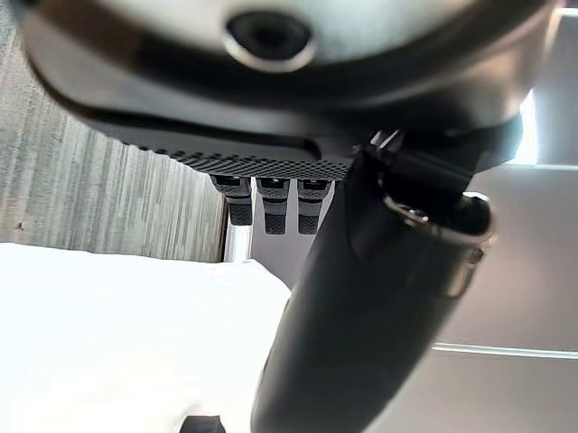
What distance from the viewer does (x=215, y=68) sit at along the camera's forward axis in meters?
0.045

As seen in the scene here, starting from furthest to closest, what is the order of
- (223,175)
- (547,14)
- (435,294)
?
(223,175), (435,294), (547,14)

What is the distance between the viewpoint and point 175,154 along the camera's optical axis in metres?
0.064

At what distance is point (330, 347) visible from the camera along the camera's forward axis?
7.1 cm

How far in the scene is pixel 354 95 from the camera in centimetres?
4.7

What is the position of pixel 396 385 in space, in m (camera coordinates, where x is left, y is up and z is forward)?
(-0.027, -0.045, 0.078)

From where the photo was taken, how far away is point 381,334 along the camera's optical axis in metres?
0.069

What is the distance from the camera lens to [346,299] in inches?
2.58

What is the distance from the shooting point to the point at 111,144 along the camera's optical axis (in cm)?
91.5

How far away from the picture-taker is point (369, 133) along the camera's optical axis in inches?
2.01

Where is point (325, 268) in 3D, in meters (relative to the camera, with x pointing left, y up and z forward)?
(-0.006, -0.010, 0.069)

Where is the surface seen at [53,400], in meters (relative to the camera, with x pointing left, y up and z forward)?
(0.128, -0.090, 0.138)

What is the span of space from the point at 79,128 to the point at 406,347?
1.038 m

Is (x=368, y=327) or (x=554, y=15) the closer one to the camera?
(x=554, y=15)

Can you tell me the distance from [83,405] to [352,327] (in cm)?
17.3

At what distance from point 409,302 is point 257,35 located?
0.061 metres

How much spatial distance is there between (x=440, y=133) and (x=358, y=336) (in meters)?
0.050

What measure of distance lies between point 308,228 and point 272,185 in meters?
0.052

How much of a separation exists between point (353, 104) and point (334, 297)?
0.043m

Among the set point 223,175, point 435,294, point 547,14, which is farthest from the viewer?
point 223,175

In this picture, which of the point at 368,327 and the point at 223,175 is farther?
the point at 223,175

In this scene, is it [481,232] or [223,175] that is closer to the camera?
[481,232]

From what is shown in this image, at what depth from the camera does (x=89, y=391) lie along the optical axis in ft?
0.512
